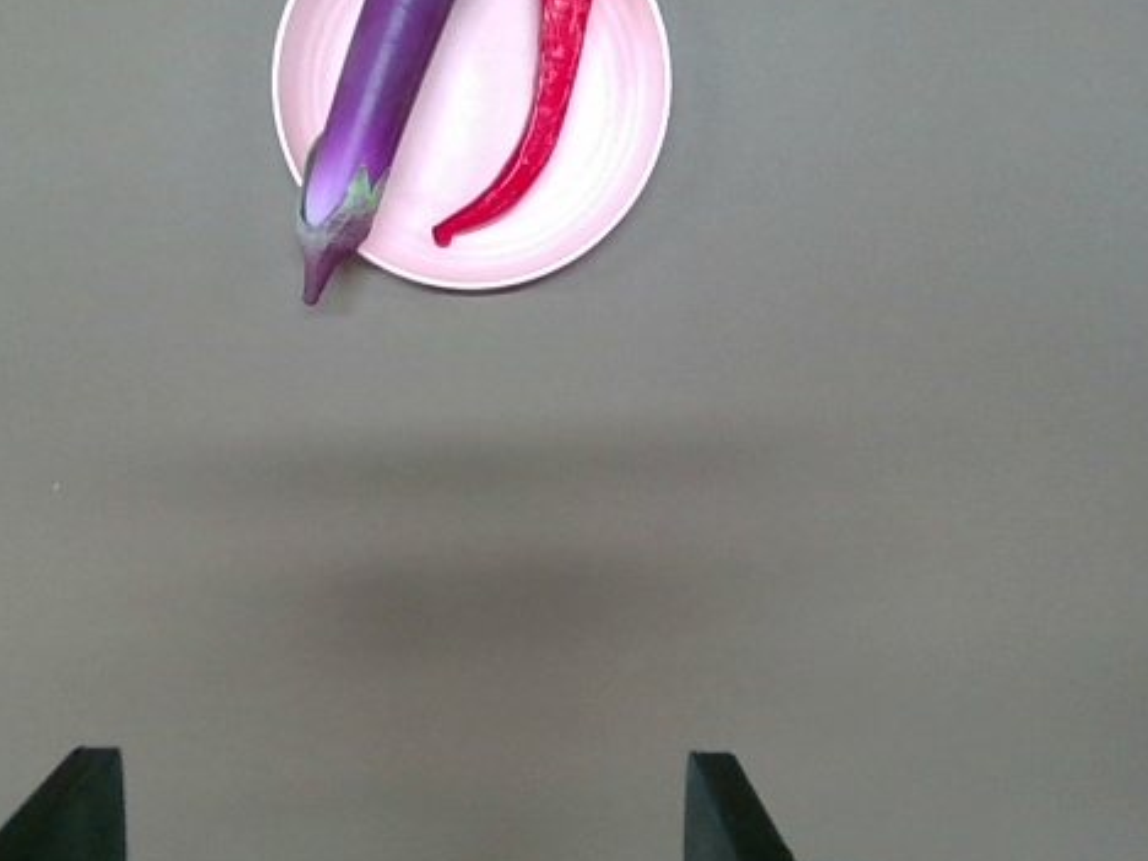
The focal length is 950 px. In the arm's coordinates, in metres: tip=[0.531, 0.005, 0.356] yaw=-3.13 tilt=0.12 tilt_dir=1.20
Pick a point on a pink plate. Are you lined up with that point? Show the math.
Pink plate: pixel (467, 109)
Going straight down, the gripper lands at: (480, 393)
Offset right in the picture ≈ -0.003 m
Offset up in the picture ≈ 0.148 m
Picture right, in the arm's axes = (cos(yaw), sin(yaw)) = (cos(-3.13), sin(-3.13)) = (-1.000, -0.012)
Picture up, in the arm's axes = (-sin(yaw), cos(yaw)) = (0.012, -1.000)
Move = offset right × picture right + offset up × picture up = -0.003 × (-1.000, -0.012) + 0.148 × (0.012, -1.000) = (0.005, -0.148) m
Target = tip + move = (0.531, 0.005) + (0.005, -0.148) = (0.536, -0.143) m
Length of the move = √(0.005² + (-0.148)²) = 0.148 m
Lined up (within 0.02 m)? 0.148 ≥ 0.02, so no
